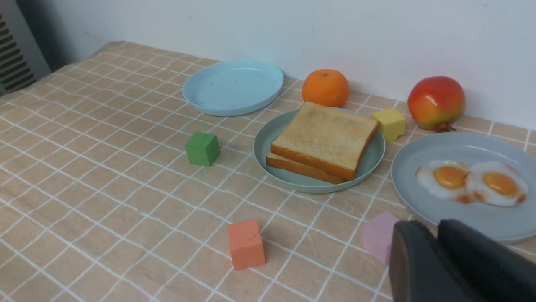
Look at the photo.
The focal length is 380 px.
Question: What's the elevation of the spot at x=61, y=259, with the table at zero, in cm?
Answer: 0.0 centimetres.

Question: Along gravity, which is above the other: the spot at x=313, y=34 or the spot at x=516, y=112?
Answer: The spot at x=313, y=34.

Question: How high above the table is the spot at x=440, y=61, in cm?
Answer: 8.0 centimetres.

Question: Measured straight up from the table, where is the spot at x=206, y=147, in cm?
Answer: 3.1 centimetres.

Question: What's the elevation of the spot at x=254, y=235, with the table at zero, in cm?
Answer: 3.5 centimetres.

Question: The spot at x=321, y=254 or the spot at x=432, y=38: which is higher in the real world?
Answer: The spot at x=432, y=38.

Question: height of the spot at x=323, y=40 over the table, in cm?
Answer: 8.5 centimetres.

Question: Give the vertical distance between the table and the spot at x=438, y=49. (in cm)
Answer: 9.9 centimetres.

